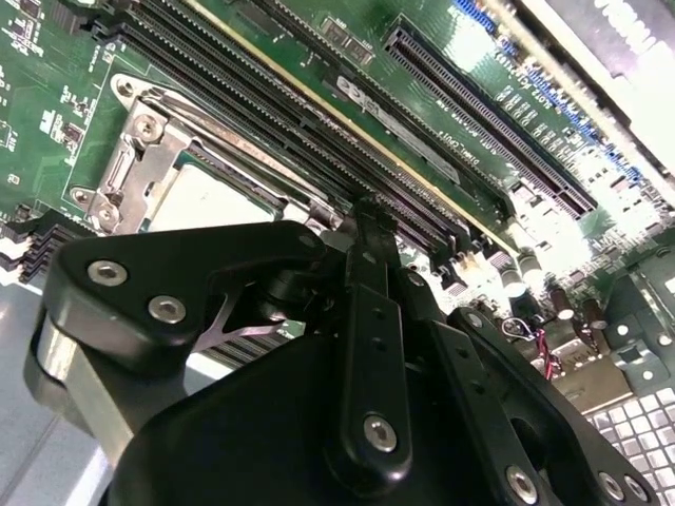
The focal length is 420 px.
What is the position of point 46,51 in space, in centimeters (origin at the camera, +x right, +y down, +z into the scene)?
(-9.4, -6.5, 13.4)

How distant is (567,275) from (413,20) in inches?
4.65

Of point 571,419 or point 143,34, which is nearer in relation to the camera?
point 571,419

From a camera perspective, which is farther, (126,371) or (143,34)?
(143,34)

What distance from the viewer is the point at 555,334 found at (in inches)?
7.08

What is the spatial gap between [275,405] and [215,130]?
0.10 m

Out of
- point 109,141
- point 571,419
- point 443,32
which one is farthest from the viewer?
point 109,141

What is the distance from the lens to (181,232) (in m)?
0.09

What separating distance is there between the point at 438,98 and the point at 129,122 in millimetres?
104

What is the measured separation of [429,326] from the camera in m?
0.10

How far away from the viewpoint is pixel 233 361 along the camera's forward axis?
0.746ft

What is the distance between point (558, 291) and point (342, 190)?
0.10m

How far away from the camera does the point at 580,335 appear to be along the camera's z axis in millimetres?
174

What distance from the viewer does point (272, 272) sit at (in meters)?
0.10

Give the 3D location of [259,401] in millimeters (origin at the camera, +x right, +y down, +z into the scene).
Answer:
(-12, 24, 68)

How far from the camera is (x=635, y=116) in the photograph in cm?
6.2

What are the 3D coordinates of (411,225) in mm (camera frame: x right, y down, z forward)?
(29, -10, 159)

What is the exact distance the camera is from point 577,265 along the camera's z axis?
167mm

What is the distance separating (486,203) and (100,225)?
0.15m

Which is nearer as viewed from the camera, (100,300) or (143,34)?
(100,300)

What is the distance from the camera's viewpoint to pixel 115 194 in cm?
16.0

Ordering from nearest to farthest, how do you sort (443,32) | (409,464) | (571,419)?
(409,464), (571,419), (443,32)

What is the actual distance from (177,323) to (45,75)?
0.12m
